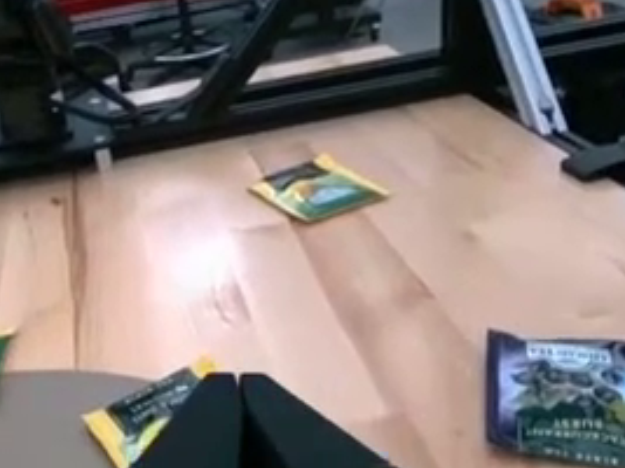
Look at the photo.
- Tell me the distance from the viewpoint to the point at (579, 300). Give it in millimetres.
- About 390 mm.
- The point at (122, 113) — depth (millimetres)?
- About 624 mm.
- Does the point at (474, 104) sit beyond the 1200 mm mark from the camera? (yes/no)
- No.
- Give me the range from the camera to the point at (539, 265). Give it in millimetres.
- About 421 mm.
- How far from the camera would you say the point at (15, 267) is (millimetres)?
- About 455 mm.
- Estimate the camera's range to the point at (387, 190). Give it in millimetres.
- About 508 mm.
